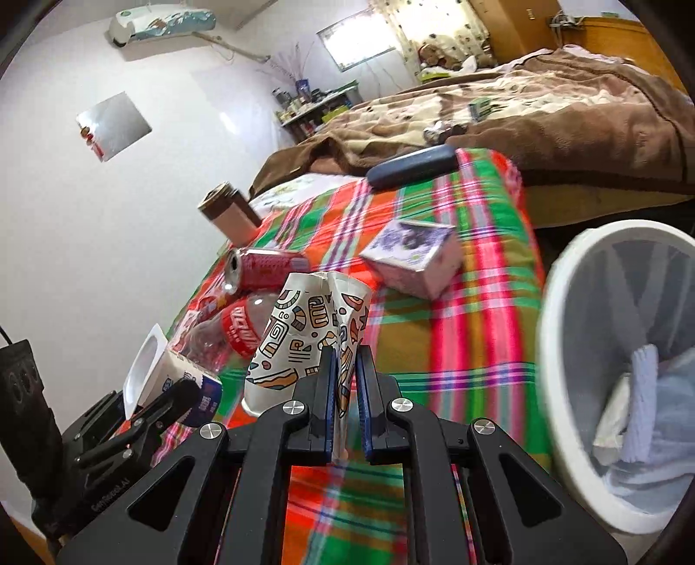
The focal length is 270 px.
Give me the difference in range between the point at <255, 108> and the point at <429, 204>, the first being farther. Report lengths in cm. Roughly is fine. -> 155
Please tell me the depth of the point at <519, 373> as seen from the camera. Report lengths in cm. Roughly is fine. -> 12
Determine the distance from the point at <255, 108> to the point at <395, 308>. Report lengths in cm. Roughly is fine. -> 239
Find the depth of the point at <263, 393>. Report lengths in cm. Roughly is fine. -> 12
